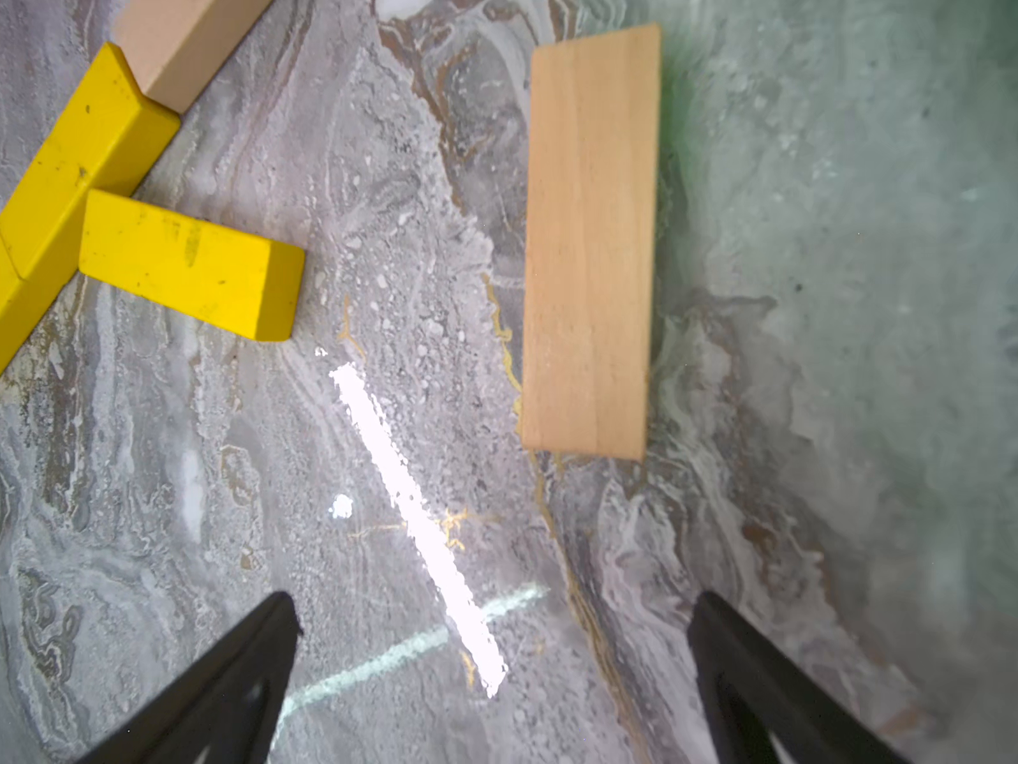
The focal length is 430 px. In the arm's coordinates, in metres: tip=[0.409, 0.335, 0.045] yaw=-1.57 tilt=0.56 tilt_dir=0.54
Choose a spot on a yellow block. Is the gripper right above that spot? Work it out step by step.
Yellow block: pixel (226, 276)
Where the gripper would land: (520, 566)
Error right in the picture ≈ -0.092 m
Error up in the picture ≈ 0.079 m
Picture right, in the arm's axes = (cos(yaw), sin(yaw)) = (cos(-1.57), sin(-1.57)) = (0.001, -1.000)
Picture up, in the arm's axes = (-sin(yaw), cos(yaw)) = (1.000, 0.001)
Move = error right * picture right + error up * picture up = -0.092 * (0.001, -1.000) + 0.079 * (1.000, 0.001) = (0.079, 0.092) m
Goal = tip + move = (0.409, 0.335) + (0.079, 0.092) = (0.488, 0.427) m
Length of the move = sqrt(0.079^2 + 0.092^2) = 0.121 m
Lined up (within 0.02 m)? 0.121 >= 0.02, so no
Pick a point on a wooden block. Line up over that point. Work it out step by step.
Wooden block: pixel (596, 79)
Where the gripper would land: (520, 566)
Error right in the picture ≈ 0.022 m
Error up in the picture ≈ 0.113 m
Picture right, in the arm's axes = (cos(yaw), sin(yaw)) = (cos(-1.57), sin(-1.57)) = (0.001, -1.000)
Picture up, in the arm's axes = (-sin(yaw), cos(yaw)) = (1.000, 0.001)
Move = error right * picture right + error up * picture up = 0.022 * (0.001, -1.000) + 0.113 * (1.000, 0.001) = (0.113, -0.022) m
Goal = tip + move = (0.409, 0.335) + (0.113, -0.022) = (0.522, 0.313) m
Length of the move = sqrt(0.113^2 + (-0.022)^2) = 0.115 m
Lined up before moving (within 0.02 m)? 0.115 >= 0.02, so no
